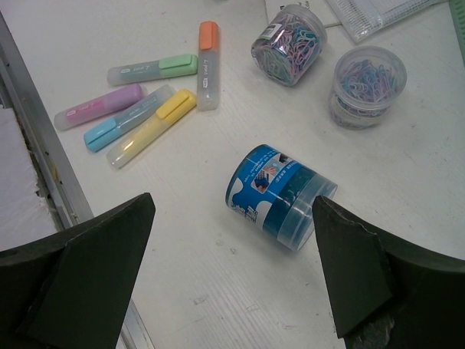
If I wanted my jaws lined up with the orange highlighter seen at (208, 73), how far would I slide sideways? Use mm. Leave out the unit. Use signs: + is right. -> -37
Still short of the pink highlighter seen at (121, 99) after the jaws advance 480 mm straight ahead? True or false? -> False.
Within 43 mm, is the end effector aimed at the blue jar seen at (273, 191)? True or false? -> False.
lateral delta fingertips to the pink highlighter seen at (121, 99)
Use mm. Leave out the unit. Use signs: + is right. -> -140
Moving forward 430 mm along where it's aimed, does the hand stay short of the orange highlighter seen at (208, 73)? True or false? -> False.
